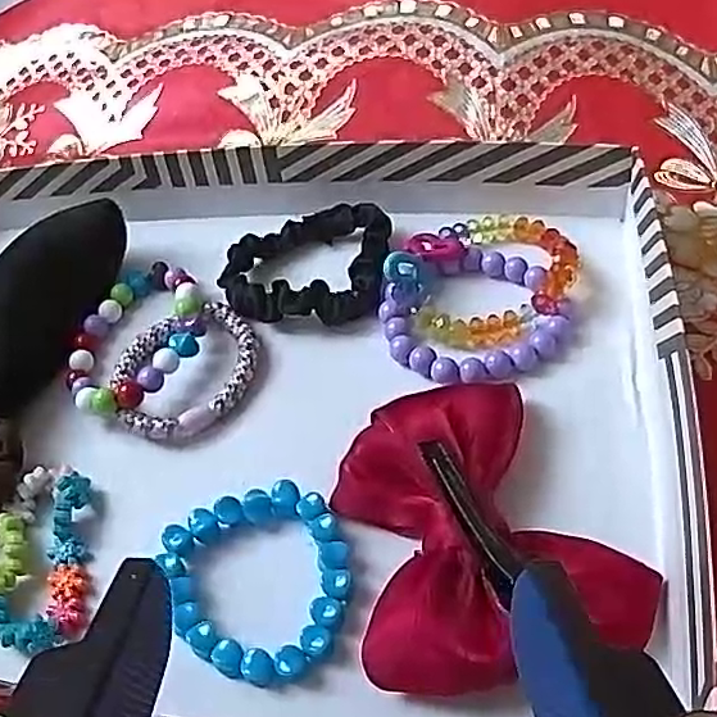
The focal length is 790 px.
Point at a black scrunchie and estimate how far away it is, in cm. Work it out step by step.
Position in the image: (254, 299)
Edge pixels: (228, 301), (388, 249)
Size in the image = √((388 - 228)² + (301 - 249)²) = 168 px
Physical size ≈ 6.4 cm
Distance = focal length × physical size / size in the image = 790 × 6.4 / 168 = 30.1 cm
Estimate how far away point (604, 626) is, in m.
0.191
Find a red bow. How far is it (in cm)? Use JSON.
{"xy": [439, 624], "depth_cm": 19.3}
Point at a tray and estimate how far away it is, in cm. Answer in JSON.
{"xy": [611, 432], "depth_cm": 24.2}
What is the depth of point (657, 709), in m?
0.080
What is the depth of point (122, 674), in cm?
9.1
